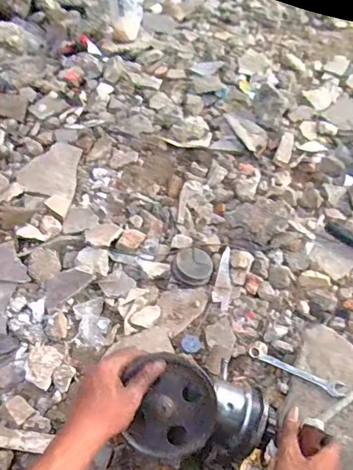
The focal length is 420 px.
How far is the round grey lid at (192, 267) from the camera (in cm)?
76.8
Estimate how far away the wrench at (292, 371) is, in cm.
66.8
